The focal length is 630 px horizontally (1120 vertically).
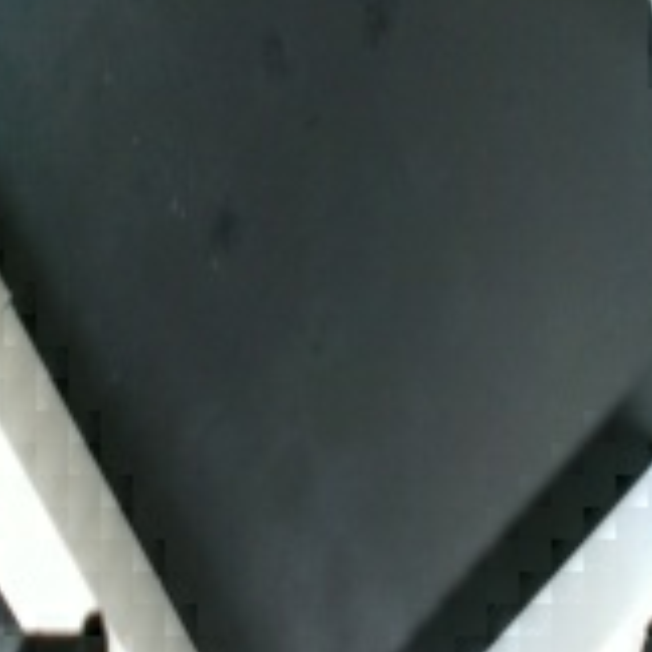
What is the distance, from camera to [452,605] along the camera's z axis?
0.721 feet

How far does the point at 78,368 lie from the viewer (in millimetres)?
202

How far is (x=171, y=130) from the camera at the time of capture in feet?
0.628

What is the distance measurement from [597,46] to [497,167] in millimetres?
35

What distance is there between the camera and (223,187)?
19.5cm

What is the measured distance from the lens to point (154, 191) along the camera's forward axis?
0.637 ft

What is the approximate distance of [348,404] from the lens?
207 millimetres

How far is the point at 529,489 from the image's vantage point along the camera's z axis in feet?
0.700

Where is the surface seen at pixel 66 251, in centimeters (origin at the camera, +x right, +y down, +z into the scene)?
(-7.9, -1.3, 19.6)

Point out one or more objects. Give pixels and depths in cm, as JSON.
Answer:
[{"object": "housing", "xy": [18, 400], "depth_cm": 18.5}]

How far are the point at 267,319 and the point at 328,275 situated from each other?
0.021 metres

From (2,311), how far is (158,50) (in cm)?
6.5

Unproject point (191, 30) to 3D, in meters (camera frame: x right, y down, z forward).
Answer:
(-0.039, -0.049, 0.187)

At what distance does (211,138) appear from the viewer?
0.192 m

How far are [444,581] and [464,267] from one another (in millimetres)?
63

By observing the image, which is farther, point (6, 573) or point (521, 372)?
point (521, 372)
